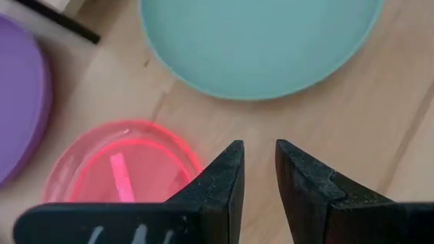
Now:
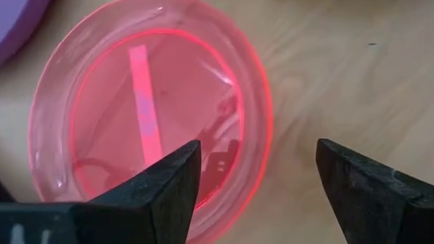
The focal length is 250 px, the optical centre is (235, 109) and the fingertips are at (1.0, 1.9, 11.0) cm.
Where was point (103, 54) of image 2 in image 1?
[91, 161]
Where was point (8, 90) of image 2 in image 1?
[18, 196]
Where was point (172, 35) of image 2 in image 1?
[139, 145]
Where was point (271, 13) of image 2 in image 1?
[205, 125]
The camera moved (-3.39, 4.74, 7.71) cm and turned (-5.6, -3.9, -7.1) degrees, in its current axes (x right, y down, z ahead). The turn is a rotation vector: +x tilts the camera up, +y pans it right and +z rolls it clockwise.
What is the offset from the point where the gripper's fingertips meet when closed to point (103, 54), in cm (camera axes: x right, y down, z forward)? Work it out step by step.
Match in image 1: (91, 161)
Lens distortion: small
Corrected for the turn = (91, 161) rotated by (5.6, 3.9, 7.1) degrees = (111, 118)
Parallax in y = 118 - 54 = 64 px
Pixels from centre = 118 - 109 = 9 px
Depth = (focal length * move down - pixels from centre * move ahead) / parallax = (250 * 4.74 - 9 * 7.71) / 64 = (1185 - 69.39) / 64 = 1115.61 / 64 = 17.4 cm
Right of the camera: about -9.4 cm
Down from the camera: about -3.9 cm
Offset = (right, down, depth) - fingertips = (-9.4, -3.9, 17.4) - (1.0, 1.9, 11.0) = (-10.4, -5.8, 6.4) cm
Between the fingers? no
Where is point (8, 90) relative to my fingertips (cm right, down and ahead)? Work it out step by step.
Match in image 1: (18, 196)
Lens distortion: small
Corrected for the turn = (18, 196) rotated by (5.6, 3.9, 7.1) degrees = (44, 142)
Parallax in y = 142 - 90 = 52 px
Pixels from centre = 142 - 109 = 33 px
Depth = (focal length * move down - pixels from centre * move ahead) / parallax = (250 * 4.74 - 33 * 7.71) / 52 = (1185 - 254.43) / 52 = 930.57 / 52 = 17.9 cm
Right of the camera: about -16.5 cm
Down from the camera: about -1.4 cm
Offset = (right, down, depth) - fingertips = (-16.5, -1.4, 17.9) - (1.0, 1.9, 11.0) = (-17.5, -3.3, 6.9) cm
Between the fingers? no
